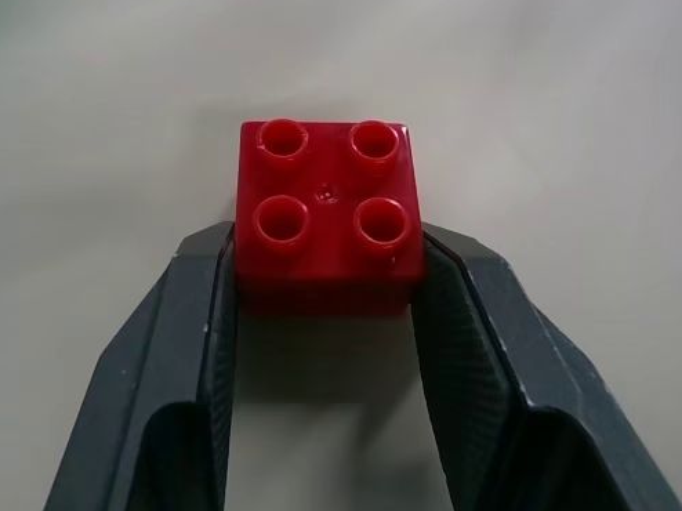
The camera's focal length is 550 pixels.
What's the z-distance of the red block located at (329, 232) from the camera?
8.4 centimeters, roughly.
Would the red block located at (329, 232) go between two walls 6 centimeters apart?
Yes
